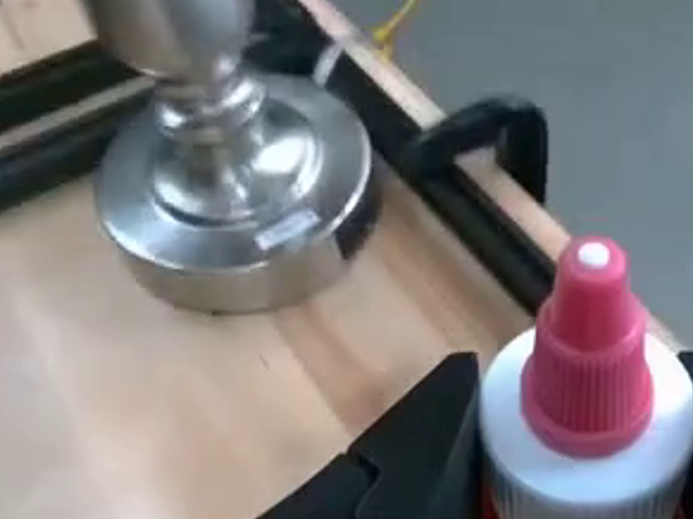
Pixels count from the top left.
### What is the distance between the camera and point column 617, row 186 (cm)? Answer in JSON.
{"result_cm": 144.3}

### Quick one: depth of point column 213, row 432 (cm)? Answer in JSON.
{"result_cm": 34.3}

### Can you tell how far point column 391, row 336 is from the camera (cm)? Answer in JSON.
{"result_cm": 35.2}

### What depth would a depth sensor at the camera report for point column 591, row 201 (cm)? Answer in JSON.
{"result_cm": 143.3}

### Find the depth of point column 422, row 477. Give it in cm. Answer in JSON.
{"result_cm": 7.0}

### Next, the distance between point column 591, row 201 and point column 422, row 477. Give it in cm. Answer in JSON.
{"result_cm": 144.6}

